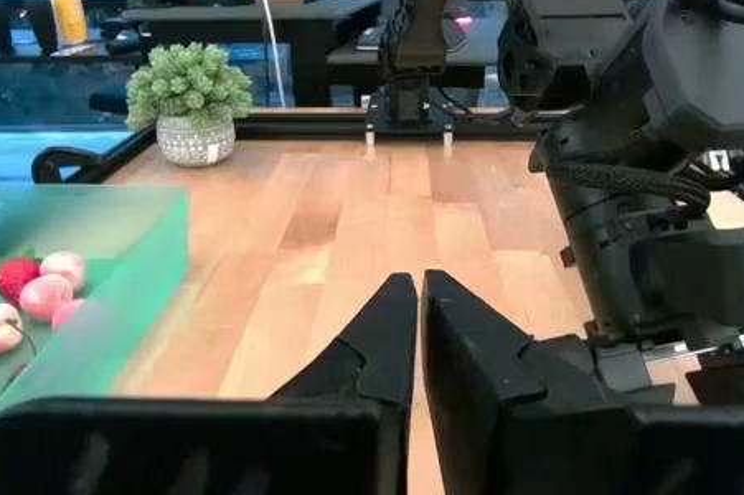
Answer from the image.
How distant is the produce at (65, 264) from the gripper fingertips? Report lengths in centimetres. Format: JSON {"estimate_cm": 38.3}
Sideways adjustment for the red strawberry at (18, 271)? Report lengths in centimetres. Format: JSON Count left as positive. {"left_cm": 27.5}
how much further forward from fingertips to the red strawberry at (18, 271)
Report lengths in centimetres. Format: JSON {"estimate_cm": 26.1}
